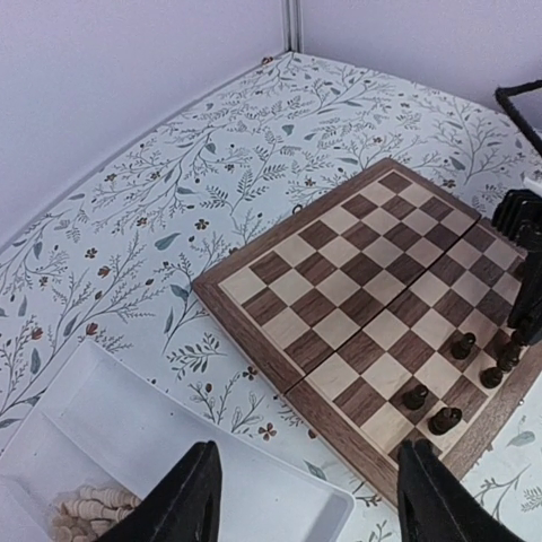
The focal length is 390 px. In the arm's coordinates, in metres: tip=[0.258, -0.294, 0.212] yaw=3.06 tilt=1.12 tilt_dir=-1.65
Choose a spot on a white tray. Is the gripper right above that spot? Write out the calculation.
White tray: at (102, 428)
Going straight down, the gripper lands at: (312, 504)
Error right in the picture ~ -0.185 m
Error up in the picture ~ 0.048 m
Picture right, in the arm's axes = (cos(yaw), sin(yaw)) = (cos(3.06), sin(3.06)) = (-0.997, 0.082)
Picture up, in the arm's axes = (-sin(yaw), cos(yaw)) = (-0.082, -0.997)
Move = error right * picture right + error up * picture up = -0.185 * (-0.997, 0.082) + 0.048 * (-0.082, -0.997) = (0.181, -0.063) m
Target = tip + move = (0.258, -0.294) + (0.181, -0.063) = (0.439, -0.357) m
Distance to move = sqrt(0.181**2 + (-0.063)**2) = 0.192 m
Lined up (within 0.02 m)? 0.192 >= 0.02, so no
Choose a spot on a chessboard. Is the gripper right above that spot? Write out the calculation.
Chessboard: at (350, 302)
Going straight down, the gripper lands at: (312, 504)
Error right in the picture ~ 0.033 m
Error up in the picture ~ 0.167 m
Picture right, in the arm's axes = (cos(yaw), sin(yaw)) = (cos(3.06), sin(3.06)) = (-0.997, 0.082)
Picture up, in the arm's axes = (-sin(yaw), cos(yaw)) = (-0.082, -0.997)
Move = error right * picture right + error up * picture up = 0.033 * (-0.997, 0.082) + 0.167 * (-0.082, -0.997) = (-0.047, -0.164) m
Target = tip + move = (0.258, -0.294) + (-0.047, -0.164) = (0.211, -0.458) m
Distance to move = sqrt((-0.047)**2 + (-0.164)**2) = 0.171 m
Lined up (within 0.02 m)? 0.171 >= 0.02, so no
